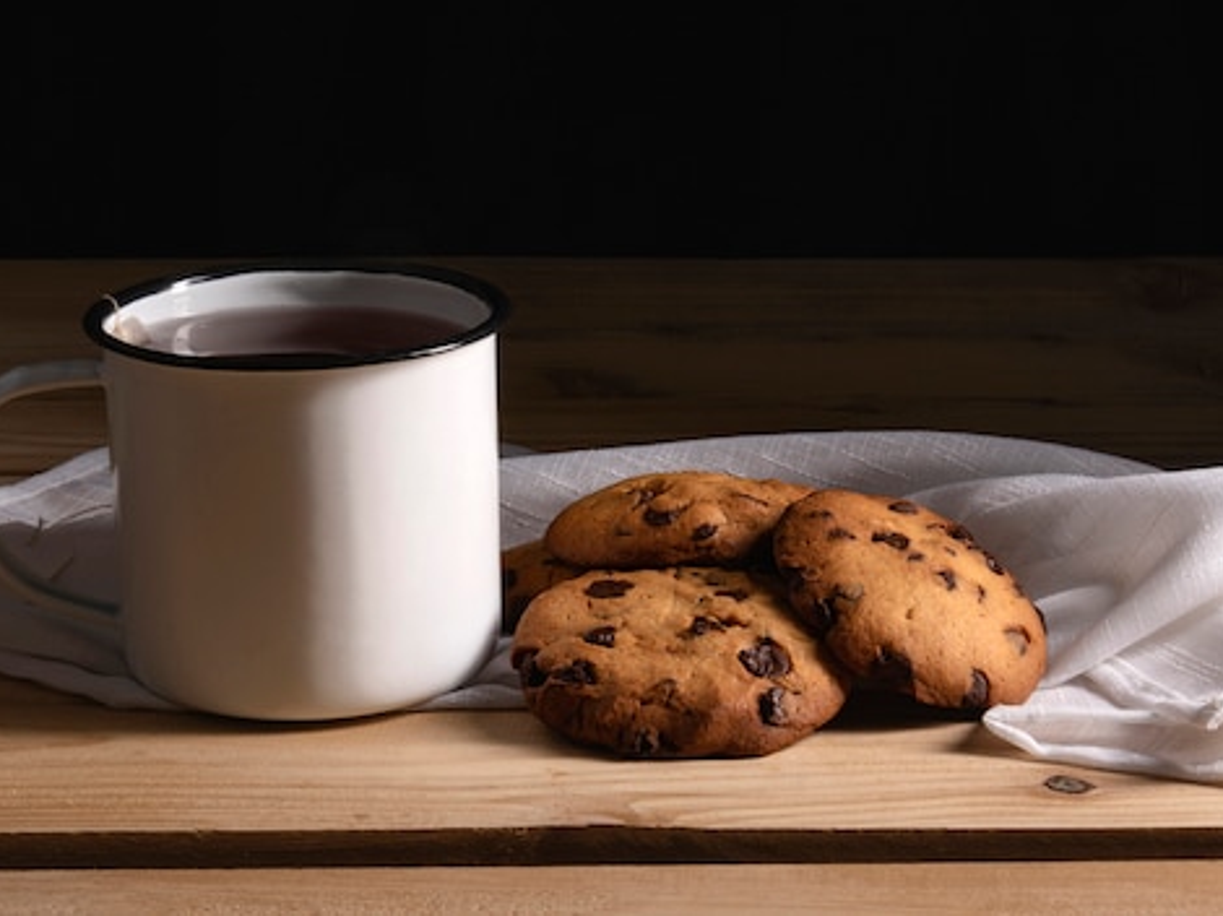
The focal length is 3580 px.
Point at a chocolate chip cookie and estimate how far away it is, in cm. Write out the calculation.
Pixel: (675, 662)
Edge pixels: (511, 646), (844, 680)
Size in the image = sqrt((844 - 511)^2 + (680 - 646)^2) = 335 px
Real size ≈ 6.7 cm
Depth = focal length * real size / size in the image = 3580 * 6.7 / 335 = 71.6 cm
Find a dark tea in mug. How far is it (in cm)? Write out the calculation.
Pixel: (303, 331)
Edge pixels: (149, 334), (456, 329)
Size in the image = sqrt((456 - 149)^2 + (334 - 329)^2) = 307 px
Real size ≈ 6.6 cm
Depth = focal length * real size / size in the image = 3580 * 6.6 / 307 = 77.0 cm
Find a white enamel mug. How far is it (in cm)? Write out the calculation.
Pixel: (284, 487)
Edge pixels: (3, 373), (498, 576)
Size in the image = sqrt((498 - 3)^2 + (576 - 373)^2) = 535 px
Real size ≈ 10.9 cm
Depth = focal length * real size / size in the image = 3580 * 10.9 / 535 = 72.9 cm
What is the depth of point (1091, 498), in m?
0.80
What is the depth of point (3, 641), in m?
0.77
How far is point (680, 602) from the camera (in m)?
0.73
